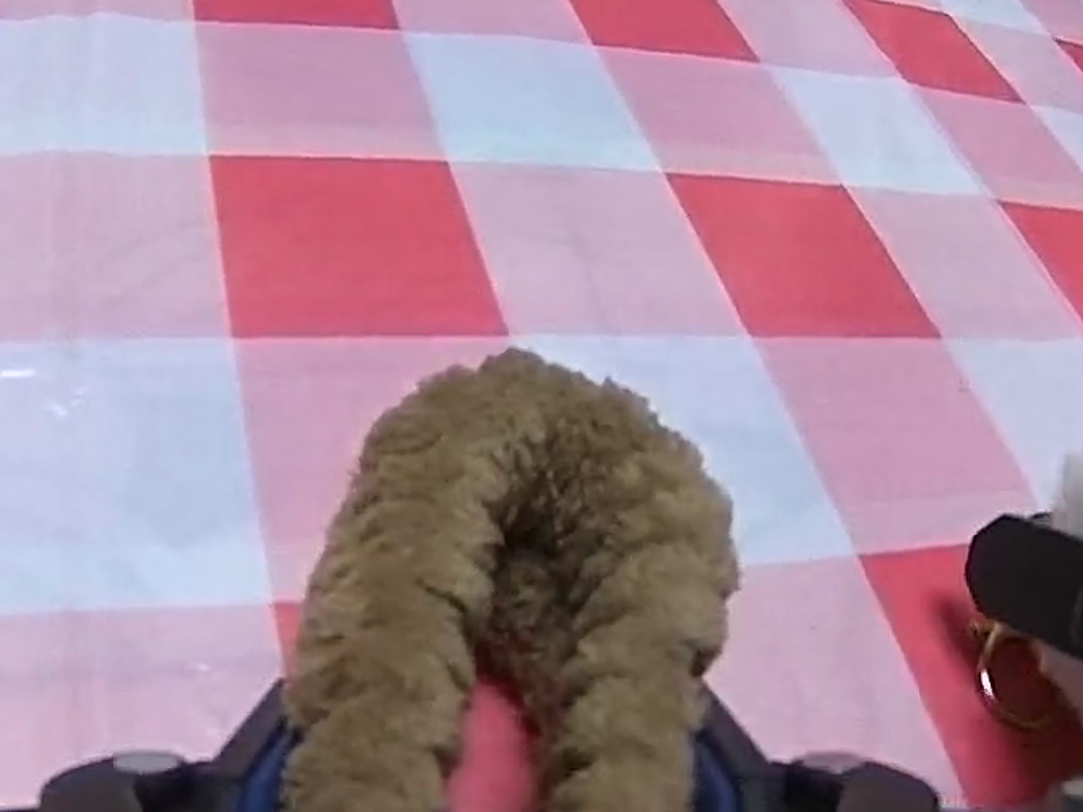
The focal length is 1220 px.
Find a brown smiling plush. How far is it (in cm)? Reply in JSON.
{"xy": [561, 559], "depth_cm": 13.9}
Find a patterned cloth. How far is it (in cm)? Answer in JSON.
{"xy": [2, 193], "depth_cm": 21.9}
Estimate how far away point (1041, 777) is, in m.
0.19
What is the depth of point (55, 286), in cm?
20.6
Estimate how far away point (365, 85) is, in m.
0.27
